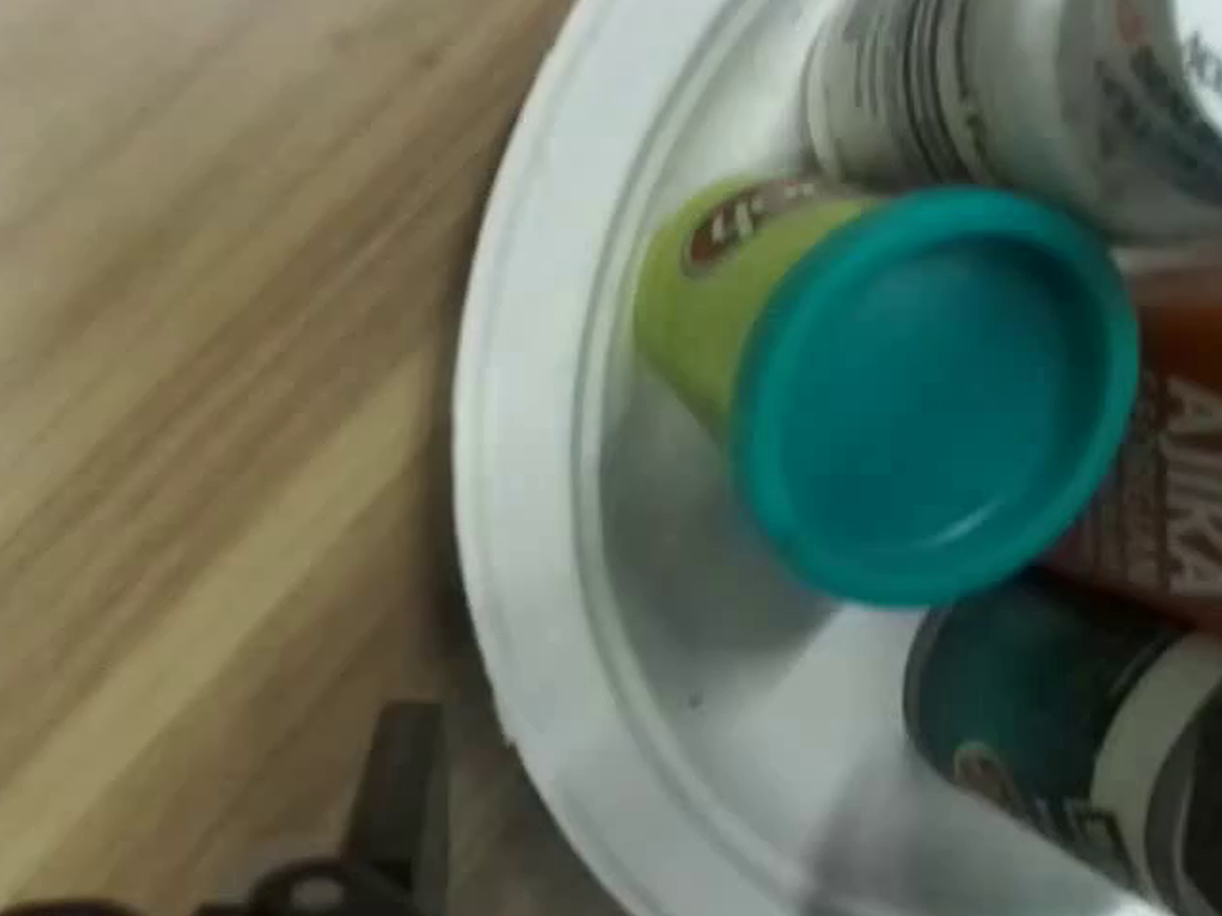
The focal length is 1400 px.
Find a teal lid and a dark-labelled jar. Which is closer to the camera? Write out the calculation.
Teal lid: pixel (939, 398), depth ≈ 16.4 cm
Dark-labelled jar: pixel (1052, 716), depth ≈ 20.5 cm
Depths: 16.4 < 20.5
Answer: teal lid
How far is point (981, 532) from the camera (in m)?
0.170
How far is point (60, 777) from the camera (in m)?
0.197
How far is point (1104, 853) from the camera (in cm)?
19.6
